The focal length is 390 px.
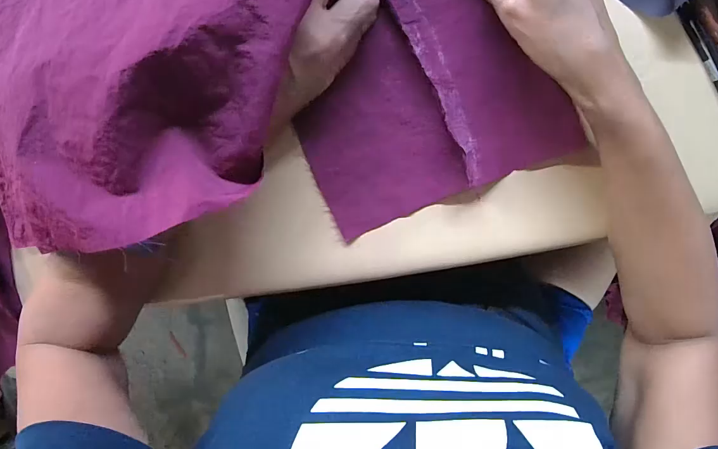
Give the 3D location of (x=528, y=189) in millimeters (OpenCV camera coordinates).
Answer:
(103, -21, 218)

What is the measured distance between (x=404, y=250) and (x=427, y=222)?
0.83 inches

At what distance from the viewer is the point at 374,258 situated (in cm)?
22.8

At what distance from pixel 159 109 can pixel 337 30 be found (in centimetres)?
9.0

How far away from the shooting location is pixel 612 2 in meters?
0.194

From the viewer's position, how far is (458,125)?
21.1cm

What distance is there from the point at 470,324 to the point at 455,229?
6.6cm

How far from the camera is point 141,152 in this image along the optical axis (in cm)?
14.9

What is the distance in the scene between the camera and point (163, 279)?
226 mm

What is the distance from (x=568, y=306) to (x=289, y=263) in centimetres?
29.7

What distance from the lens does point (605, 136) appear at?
16.6 centimetres

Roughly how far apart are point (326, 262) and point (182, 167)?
0.108m

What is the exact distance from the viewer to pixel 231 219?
0.227 m

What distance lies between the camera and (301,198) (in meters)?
0.226

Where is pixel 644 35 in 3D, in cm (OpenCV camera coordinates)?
(20.4, -13.6, 19.5)

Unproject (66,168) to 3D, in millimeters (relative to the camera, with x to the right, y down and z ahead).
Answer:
(-135, -27, 140)

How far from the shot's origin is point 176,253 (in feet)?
0.750
